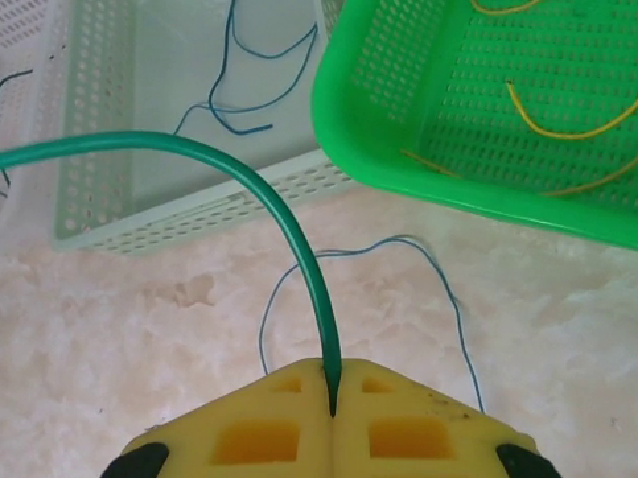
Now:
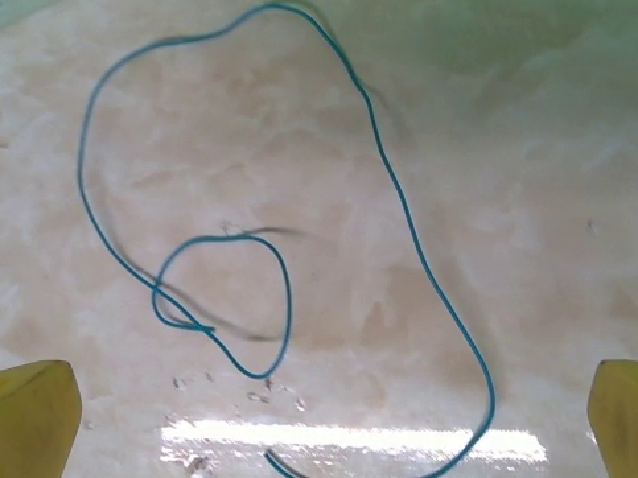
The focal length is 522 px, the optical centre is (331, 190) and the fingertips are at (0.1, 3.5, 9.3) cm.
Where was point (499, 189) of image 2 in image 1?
[546, 384]
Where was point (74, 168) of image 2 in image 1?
[258, 326]
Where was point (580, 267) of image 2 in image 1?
[605, 454]
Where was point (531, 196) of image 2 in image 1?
[569, 393]
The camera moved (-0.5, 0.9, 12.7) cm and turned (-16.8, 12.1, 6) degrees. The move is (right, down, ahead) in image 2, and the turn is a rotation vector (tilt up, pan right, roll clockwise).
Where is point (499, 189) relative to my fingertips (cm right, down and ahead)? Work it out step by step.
In image 1: (546, 384)
Lens distortion: small
Corrected for the turn = (546, 384) rotated by (16.8, -12.1, -6) degrees = (427, 201)
Parallax in x = 427 - 499 = -72 px
Pixels from centre = 427 - 331 = 96 px
Depth = (focal length · move right - pixels from centre · move ahead) / parallax = (522 · (-0.5) - 96 · 12.7) / (-72) = (-261 - 1219.2) / (-72) = -1480.2 / (-72) = 20.6 cm
Right of the camera = (x - centre x) · depth / focal length = (499 - 331) · 20.6 / 522 = 6.6 cm
Down from the camera = (y - centre y) · depth / focal length = (189 - 190) · 20.6 / 522 = 0.0 cm
Offset = (right, down, depth) - fingertips = (6.6, 0.0, 20.6) - (0.1, 3.5, 9.3) = (6.5, -3.5, 11.3) cm
Would the fingertips close on that exact spot? no
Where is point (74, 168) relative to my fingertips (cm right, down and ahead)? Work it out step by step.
In image 1: (258, 326)
Lens distortion: small
Corrected for the turn = (258, 326) rotated by (16.8, -12.1, -6) degrees = (152, 185)
Parallax in x = 152 - 74 = 78 px
Pixels from centre = 152 - 331 = -179 px
Depth = (focal length · move right - pixels from centre · move ahead) / parallax = (522 · (-0.5) - (-179) · 12.7) / 78 = (-261 - (-2273.3)) / 78 = 2012.3 / 78 = 25.8 cm
Right of the camera = (x - centre x) · depth / focal length = (74 - 331) · 25.8 / 522 = -12.7 cm
Down from the camera = (y - centre y) · depth / focal length = (168 - 190) · 25.8 / 522 = -1.1 cm
Offset = (right, down, depth) - fingertips = (-12.7, -1.1, 25.8) - (0.1, 3.5, 9.3) = (-12.8, -4.6, 16.5) cm
Would the fingertips close on that exact spot? no
